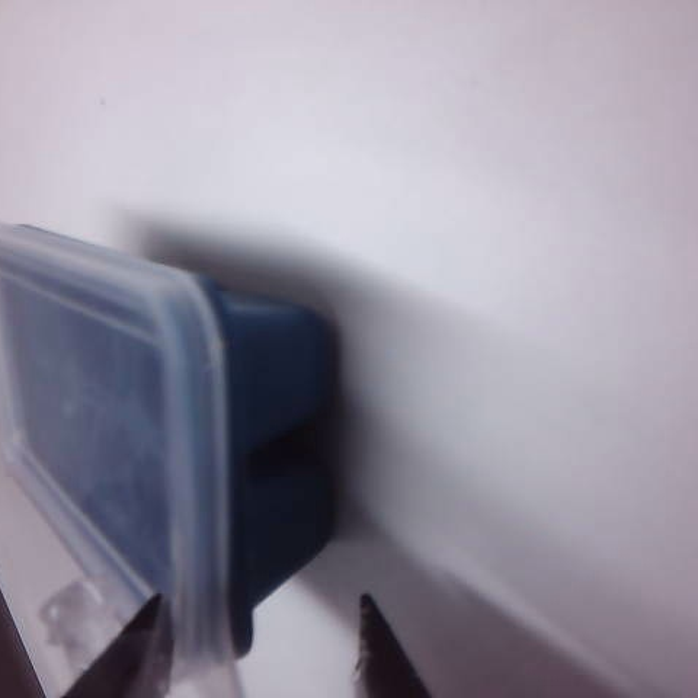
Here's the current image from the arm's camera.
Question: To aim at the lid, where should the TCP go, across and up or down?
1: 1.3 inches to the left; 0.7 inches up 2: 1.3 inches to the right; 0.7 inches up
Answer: 1

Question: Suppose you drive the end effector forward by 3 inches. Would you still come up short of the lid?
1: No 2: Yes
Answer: 1

